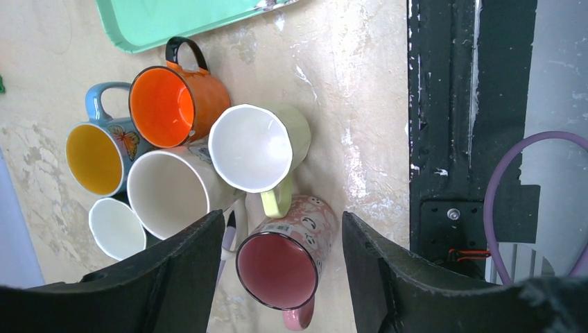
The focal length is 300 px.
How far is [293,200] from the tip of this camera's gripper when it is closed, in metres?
0.215

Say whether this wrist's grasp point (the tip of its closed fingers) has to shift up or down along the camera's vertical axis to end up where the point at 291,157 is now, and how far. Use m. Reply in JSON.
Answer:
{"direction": "up", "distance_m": 0.034}

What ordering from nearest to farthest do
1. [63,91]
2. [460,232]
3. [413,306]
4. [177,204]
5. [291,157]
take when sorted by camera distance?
[413,306]
[291,157]
[177,204]
[460,232]
[63,91]

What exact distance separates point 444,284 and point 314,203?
11.80 inches

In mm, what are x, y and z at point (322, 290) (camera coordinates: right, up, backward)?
(33, -171, -420)

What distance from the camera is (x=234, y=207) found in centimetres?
39.7

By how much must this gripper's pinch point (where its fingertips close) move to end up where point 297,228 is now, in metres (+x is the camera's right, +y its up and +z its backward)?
(0.006, -0.034, -0.145)

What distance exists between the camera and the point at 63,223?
54.2cm

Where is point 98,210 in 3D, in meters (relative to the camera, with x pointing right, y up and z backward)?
(-0.239, -0.049, -0.351)

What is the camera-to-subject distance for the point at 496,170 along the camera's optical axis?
30.7cm

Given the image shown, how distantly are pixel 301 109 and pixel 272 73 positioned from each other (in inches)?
2.20

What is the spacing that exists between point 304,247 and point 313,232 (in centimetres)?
3.4

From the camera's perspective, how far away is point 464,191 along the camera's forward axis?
1.075ft

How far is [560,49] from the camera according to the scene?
272 mm

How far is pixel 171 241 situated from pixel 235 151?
195 mm

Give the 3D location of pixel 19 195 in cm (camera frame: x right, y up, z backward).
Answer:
(-53.0, -5.1, -55.9)

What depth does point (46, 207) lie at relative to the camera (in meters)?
0.544

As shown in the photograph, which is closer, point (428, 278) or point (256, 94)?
point (428, 278)

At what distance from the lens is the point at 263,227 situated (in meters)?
0.295

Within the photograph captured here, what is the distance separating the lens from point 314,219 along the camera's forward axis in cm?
32.8

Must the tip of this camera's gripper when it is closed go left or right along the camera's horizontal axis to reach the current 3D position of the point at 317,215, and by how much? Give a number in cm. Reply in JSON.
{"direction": "right", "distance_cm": 2.9}

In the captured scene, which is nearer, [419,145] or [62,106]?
[419,145]

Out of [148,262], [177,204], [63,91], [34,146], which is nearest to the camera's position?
[148,262]

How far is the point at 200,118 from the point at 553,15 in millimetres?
352

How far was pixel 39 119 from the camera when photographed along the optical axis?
1.621 feet

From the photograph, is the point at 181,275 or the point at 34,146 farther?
the point at 34,146

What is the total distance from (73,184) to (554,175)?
68.1cm
